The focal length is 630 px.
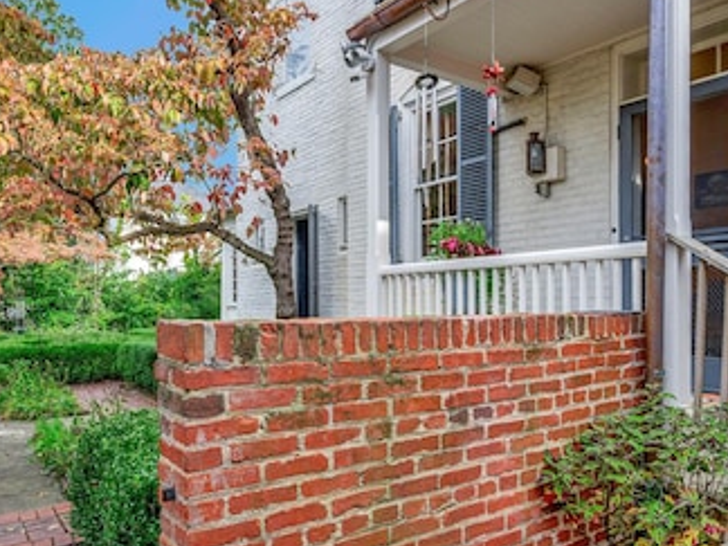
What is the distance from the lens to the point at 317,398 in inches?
73.9

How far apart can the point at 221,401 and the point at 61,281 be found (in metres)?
15.2

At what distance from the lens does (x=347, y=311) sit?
25.1ft

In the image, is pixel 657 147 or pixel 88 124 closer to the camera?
pixel 657 147

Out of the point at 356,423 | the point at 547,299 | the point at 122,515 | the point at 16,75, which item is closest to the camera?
the point at 356,423

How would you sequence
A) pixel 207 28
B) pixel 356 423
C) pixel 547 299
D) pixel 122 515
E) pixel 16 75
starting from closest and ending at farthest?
pixel 356 423
pixel 122 515
pixel 547 299
pixel 16 75
pixel 207 28

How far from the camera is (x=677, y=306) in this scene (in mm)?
3161

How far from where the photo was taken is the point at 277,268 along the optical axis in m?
6.45

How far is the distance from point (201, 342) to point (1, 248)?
43.5 feet

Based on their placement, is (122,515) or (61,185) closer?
(122,515)

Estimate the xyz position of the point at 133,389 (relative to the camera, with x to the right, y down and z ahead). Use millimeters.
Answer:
(-4134, 2103, 10707)

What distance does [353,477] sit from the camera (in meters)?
1.96

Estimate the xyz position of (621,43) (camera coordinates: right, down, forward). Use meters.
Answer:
(1.96, -1.73, 5.26)

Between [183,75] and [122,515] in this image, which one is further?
[183,75]

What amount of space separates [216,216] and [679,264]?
4.42 metres

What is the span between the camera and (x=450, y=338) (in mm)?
2264

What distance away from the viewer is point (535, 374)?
2569mm

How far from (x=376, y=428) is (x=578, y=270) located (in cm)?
231

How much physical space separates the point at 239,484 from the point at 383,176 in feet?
12.0

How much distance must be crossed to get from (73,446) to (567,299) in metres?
4.19

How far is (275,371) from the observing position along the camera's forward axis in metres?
1.79

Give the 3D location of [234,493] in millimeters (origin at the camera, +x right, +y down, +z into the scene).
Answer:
(-367, 623, 1681)

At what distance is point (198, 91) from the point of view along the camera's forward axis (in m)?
5.63
